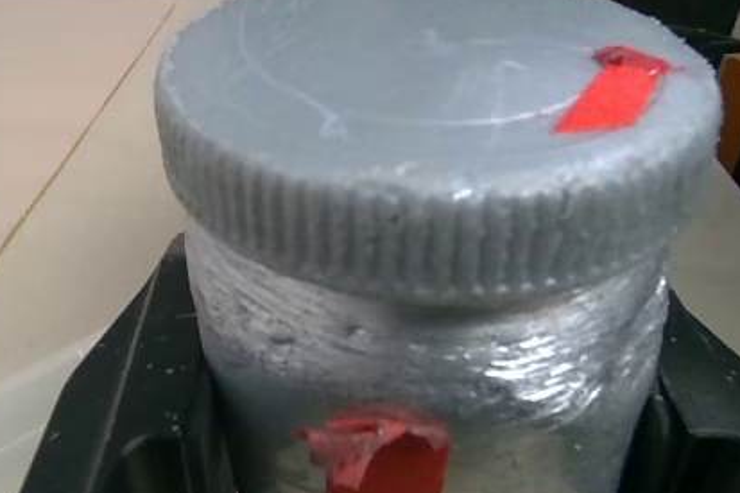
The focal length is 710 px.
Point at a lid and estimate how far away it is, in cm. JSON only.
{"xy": [436, 146], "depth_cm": 5.1}
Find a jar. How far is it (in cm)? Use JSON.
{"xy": [436, 452], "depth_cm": 5.7}
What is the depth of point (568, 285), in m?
0.051
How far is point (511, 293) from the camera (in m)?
0.050
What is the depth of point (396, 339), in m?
0.053
